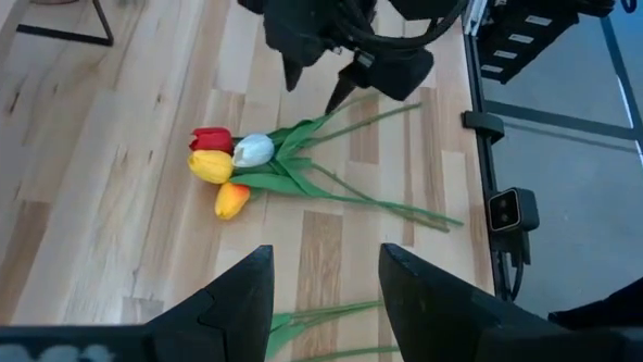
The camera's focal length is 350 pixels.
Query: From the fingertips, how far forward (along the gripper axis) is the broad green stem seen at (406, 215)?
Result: 29.7 cm
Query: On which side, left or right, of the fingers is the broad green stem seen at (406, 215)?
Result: right
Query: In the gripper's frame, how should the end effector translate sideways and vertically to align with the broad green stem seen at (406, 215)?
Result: right by 11.9 cm, down by 10.9 cm
